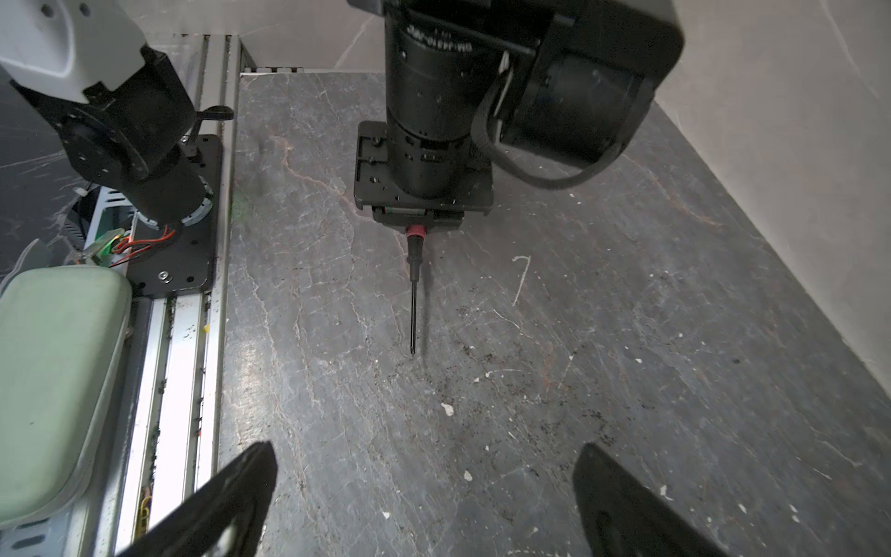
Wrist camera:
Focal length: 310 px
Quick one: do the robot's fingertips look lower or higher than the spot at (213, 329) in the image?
Lower

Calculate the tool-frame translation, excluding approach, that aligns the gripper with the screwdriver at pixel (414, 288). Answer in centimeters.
1.0 cm to the left, 6.0 cm down

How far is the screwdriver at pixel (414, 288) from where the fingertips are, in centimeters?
About 21.7 cm

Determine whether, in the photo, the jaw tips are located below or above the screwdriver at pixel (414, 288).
Below

